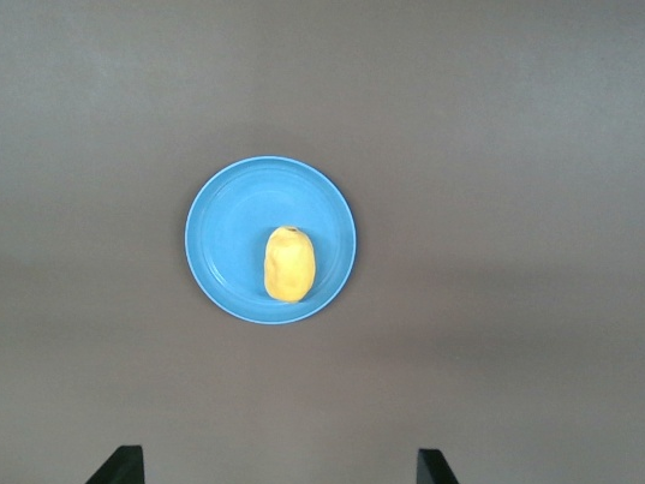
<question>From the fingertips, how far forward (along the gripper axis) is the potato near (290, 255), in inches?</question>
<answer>14.2</answer>
